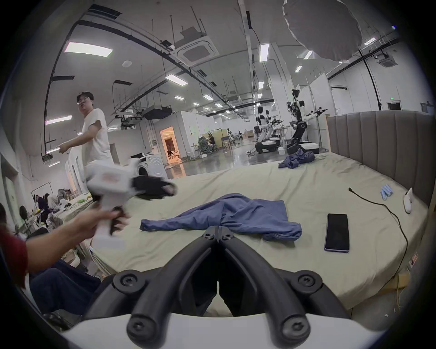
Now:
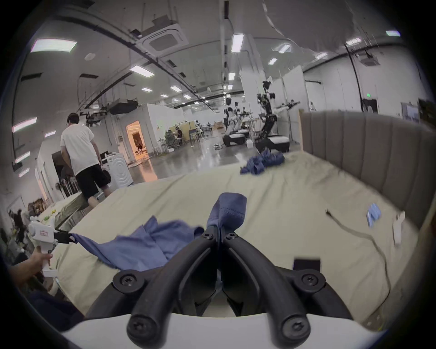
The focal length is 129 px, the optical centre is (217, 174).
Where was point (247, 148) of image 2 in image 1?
[279, 155]
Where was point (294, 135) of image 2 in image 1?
[323, 142]
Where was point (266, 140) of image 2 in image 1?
[297, 146]
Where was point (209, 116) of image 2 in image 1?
[239, 125]
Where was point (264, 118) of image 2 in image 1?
[295, 126]
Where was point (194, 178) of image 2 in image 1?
[238, 172]
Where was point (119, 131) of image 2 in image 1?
[153, 135]
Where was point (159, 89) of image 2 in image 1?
[190, 97]
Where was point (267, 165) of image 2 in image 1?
[300, 162]
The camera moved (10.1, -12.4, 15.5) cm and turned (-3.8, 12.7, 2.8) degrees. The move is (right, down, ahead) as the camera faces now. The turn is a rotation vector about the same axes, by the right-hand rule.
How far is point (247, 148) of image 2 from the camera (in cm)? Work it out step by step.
In image 1: (279, 155)
Lens distortion: small
Corrected for the turn = (279, 155) rotated by (3.8, -12.7, -2.8) degrees = (246, 146)
Parallax in y = 146 - 148 = -2 px, too small to triangulate
Depth by eye ≈ 338.8 cm
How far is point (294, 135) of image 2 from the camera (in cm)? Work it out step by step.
In image 1: (323, 142)
Lens distortion: too large to triangulate
Depth by eye ≈ 285.2 cm
